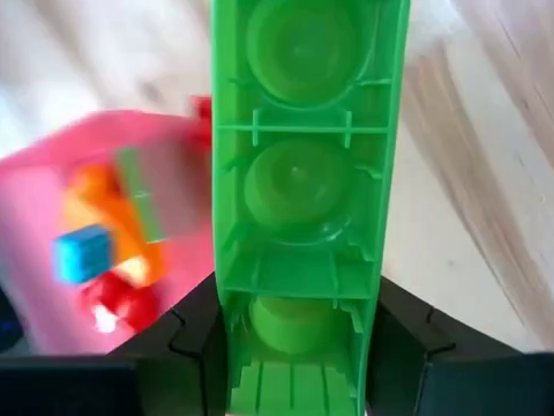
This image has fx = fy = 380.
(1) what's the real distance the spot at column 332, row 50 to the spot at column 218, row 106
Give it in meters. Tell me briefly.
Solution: roughly 0.024 m
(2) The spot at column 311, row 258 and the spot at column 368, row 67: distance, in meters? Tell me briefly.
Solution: roughly 0.039 m
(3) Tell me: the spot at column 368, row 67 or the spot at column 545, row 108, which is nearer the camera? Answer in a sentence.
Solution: Pretty sure it's the spot at column 368, row 67.
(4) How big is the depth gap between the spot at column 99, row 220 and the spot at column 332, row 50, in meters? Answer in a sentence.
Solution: That's about 0.196 m.
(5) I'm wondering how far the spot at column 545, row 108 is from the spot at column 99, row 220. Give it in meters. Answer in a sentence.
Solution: I get 0.271 m.
